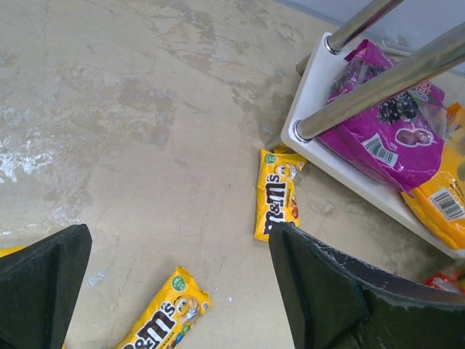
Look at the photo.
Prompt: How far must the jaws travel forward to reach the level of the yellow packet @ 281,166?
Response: 19.9 cm.

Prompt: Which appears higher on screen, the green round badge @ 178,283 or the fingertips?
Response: The fingertips.

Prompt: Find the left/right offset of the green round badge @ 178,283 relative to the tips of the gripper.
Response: Left: 1.2 cm.

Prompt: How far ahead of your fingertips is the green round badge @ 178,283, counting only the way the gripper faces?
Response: 5.5 cm.

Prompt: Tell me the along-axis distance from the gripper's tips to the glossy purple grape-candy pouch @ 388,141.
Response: 19.7 cm.

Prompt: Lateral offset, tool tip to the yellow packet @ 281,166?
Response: Right: 11.6 cm.

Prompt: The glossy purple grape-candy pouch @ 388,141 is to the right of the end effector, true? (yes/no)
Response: Yes.

